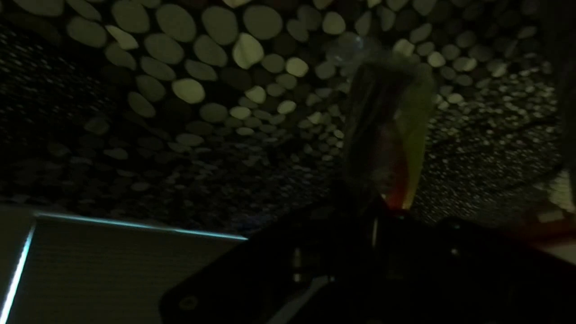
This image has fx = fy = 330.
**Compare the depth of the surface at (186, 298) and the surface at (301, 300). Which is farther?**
surface at (301, 300)

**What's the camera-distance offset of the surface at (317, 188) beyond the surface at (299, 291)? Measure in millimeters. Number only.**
640

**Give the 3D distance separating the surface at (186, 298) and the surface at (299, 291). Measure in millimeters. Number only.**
48

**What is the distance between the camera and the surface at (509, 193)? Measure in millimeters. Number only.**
637

